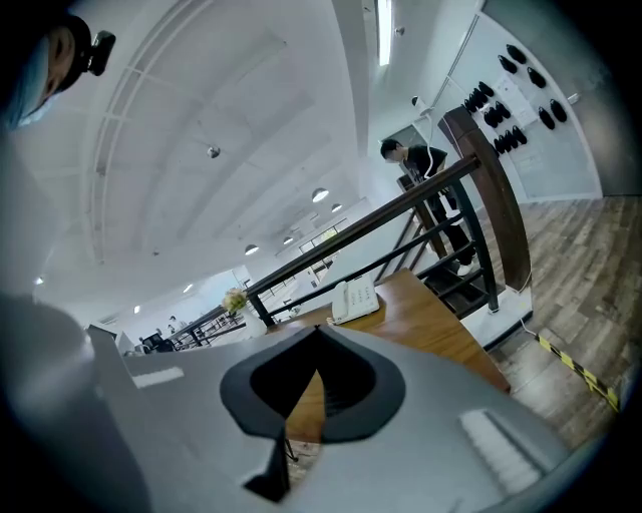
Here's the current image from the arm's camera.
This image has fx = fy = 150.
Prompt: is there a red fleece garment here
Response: No

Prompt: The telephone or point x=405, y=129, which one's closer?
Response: The telephone

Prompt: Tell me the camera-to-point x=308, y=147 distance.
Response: 4.91 m

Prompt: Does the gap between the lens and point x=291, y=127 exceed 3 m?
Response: Yes

